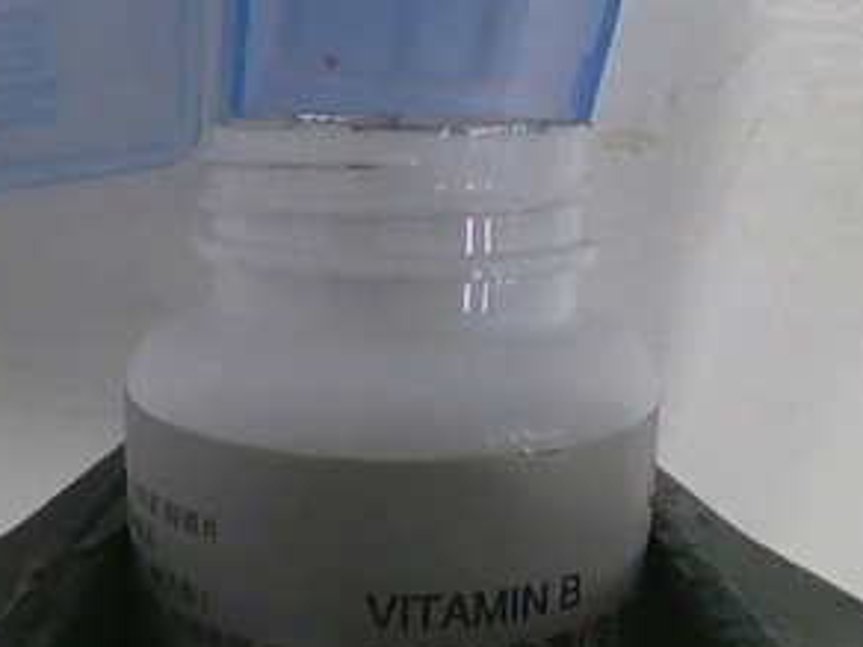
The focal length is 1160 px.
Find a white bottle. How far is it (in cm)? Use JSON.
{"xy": [391, 453], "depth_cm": 8.9}
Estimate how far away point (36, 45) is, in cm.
11.1
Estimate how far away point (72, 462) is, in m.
0.190
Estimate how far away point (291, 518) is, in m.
0.091
